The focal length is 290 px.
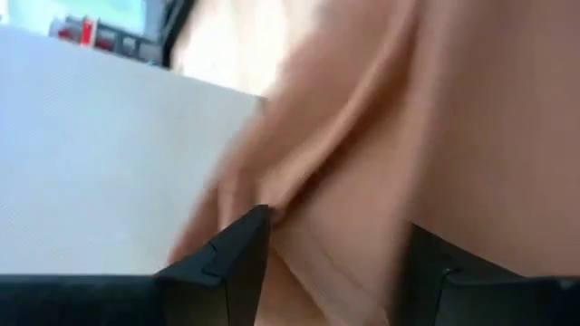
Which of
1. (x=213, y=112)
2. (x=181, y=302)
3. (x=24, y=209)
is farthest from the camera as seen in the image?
(x=213, y=112)

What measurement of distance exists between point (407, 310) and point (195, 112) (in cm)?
20.8

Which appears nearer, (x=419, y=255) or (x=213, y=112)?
(x=419, y=255)

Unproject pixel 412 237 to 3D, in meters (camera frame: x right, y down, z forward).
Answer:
(0.031, 0.019, 0.076)

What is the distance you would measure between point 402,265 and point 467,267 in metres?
0.02

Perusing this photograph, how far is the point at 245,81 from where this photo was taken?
302 mm

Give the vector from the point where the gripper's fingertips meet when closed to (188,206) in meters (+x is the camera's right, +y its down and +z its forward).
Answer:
(-0.087, 0.012, 0.109)

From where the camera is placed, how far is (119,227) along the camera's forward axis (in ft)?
0.64

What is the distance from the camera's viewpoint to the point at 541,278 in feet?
0.13

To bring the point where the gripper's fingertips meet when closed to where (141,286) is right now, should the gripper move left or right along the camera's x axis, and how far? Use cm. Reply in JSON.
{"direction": "left", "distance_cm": 2.8}

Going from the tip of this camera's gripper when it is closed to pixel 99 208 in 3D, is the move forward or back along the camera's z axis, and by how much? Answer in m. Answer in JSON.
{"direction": "forward", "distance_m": 0.080}

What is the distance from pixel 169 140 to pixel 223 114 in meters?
0.05

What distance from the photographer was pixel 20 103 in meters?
0.18

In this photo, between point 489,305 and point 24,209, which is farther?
point 24,209

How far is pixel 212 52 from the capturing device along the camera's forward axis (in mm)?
392

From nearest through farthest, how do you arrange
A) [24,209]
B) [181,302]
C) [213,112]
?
1. [181,302]
2. [24,209]
3. [213,112]

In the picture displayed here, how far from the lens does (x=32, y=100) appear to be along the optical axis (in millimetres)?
181

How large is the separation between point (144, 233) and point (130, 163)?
0.162ft

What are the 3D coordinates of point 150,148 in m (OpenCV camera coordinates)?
(-0.103, -0.013, 0.212)

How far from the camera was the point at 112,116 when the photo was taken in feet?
0.67

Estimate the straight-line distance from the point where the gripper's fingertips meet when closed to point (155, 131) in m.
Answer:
0.16

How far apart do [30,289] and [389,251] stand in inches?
3.12

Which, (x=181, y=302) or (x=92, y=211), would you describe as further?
(x=92, y=211)

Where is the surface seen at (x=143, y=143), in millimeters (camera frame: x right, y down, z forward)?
(-107, -16, 210)

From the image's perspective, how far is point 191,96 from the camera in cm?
23.4

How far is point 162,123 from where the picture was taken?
22.0 cm
